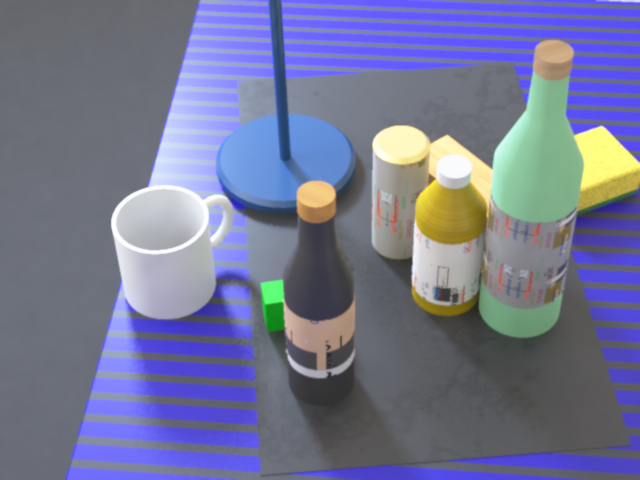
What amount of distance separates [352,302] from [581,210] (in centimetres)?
34.1

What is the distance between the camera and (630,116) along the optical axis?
55.33 inches

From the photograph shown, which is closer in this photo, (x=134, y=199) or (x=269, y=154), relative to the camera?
(x=134, y=199)

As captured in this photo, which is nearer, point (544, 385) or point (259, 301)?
point (544, 385)

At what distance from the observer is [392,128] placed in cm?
119.2

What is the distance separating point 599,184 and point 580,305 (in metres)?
0.139

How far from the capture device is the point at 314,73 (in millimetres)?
1470

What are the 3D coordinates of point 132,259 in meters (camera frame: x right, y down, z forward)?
(-0.171, 0.018, 1.162)

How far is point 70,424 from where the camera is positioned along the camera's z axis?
1.952 metres

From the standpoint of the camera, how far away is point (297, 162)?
133.5 centimetres

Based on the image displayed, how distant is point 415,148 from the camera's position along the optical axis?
117.2 cm

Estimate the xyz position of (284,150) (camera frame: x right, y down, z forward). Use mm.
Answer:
(-37, -93, 1322)

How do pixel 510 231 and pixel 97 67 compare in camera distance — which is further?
pixel 97 67

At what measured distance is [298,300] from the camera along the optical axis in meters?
1.041

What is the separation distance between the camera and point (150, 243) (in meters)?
1.252

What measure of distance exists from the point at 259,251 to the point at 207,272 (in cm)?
8.4

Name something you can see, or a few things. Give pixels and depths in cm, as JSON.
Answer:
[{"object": "bottle", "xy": [319, 303], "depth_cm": 103.6}]

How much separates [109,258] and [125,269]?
1.031 meters
